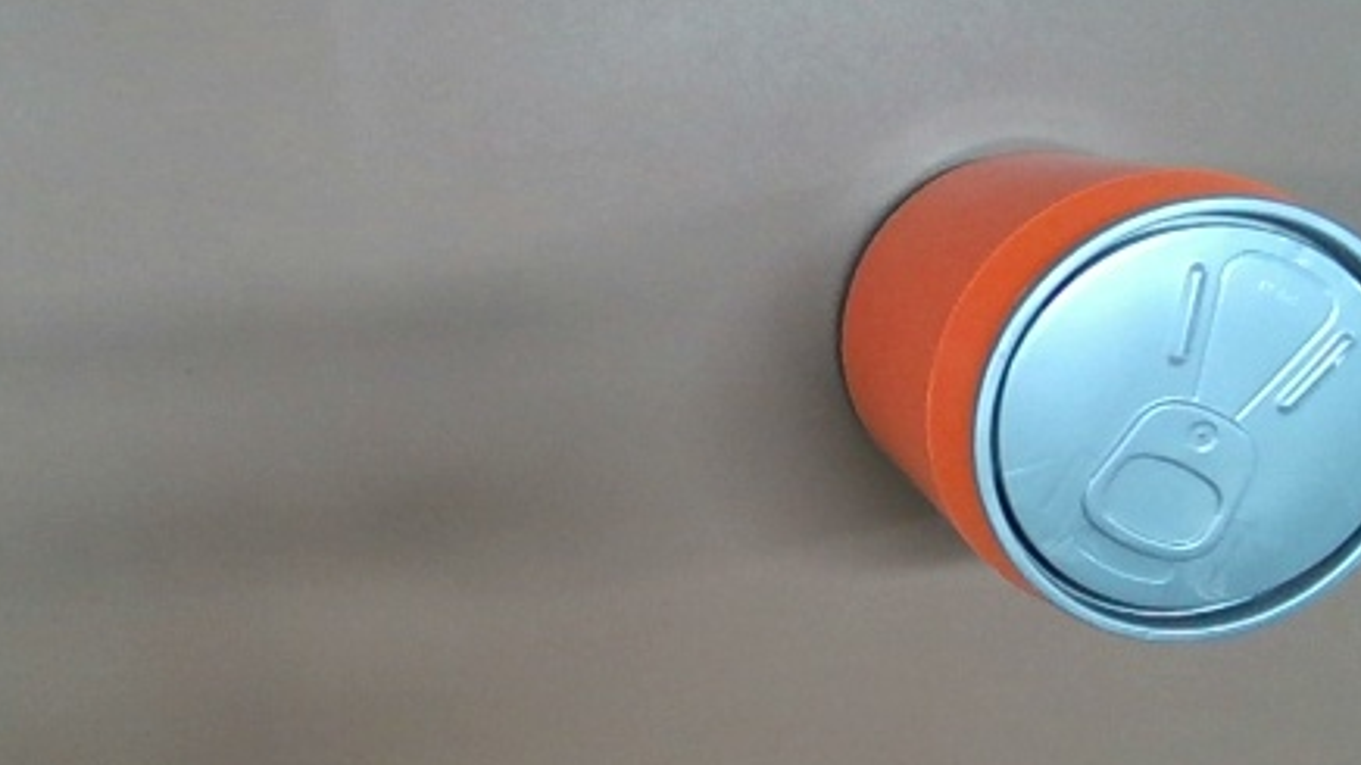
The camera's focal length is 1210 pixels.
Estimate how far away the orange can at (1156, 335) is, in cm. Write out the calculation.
Real size ≈ 17.6 cm
Endpoints: (1023, 586), (1241, 178)
Apparent size = √((1241 - 1023)² + (586 - 178)²) = 463 px
Distance = focal length · real size / apparent size = 1210 · 17.6 / 463 = 46.0 cm
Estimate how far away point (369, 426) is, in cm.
65.6
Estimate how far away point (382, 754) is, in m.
0.70
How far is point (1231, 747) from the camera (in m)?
0.69
